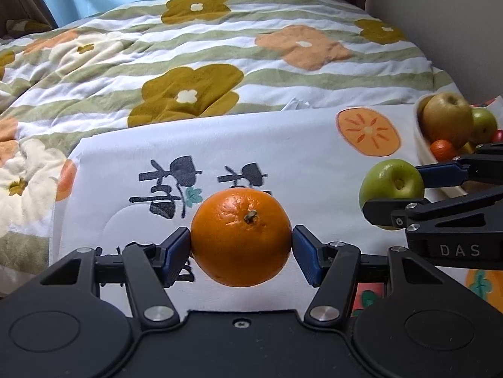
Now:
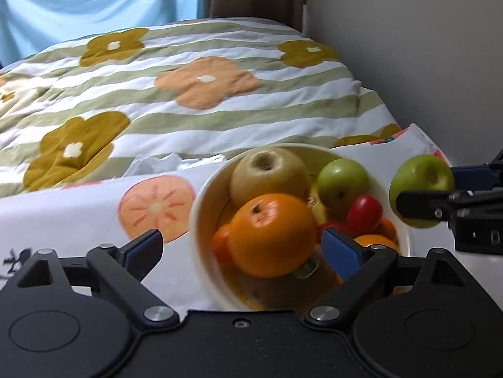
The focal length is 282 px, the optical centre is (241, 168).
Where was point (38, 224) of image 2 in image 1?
[254, 140]
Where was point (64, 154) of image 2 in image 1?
[178, 100]
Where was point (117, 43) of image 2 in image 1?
[199, 5]
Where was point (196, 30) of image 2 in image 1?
[279, 0]
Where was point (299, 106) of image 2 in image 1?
[389, 76]
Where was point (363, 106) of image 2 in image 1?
[438, 82]
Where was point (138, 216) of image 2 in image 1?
[358, 135]
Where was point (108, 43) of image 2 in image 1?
[189, 4]
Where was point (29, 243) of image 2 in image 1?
[251, 158]
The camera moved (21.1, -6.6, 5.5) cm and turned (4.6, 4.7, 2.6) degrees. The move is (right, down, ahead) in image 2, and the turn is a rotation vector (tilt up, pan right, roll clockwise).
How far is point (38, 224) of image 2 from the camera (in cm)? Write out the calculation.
Same point in image 1: (254, 140)
Lens distortion: too large to triangulate
Depth ≈ 24.4 cm
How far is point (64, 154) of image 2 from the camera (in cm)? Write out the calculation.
Same point in image 1: (178, 100)
Lens distortion: too large to triangulate
Depth ≈ 56.8 cm
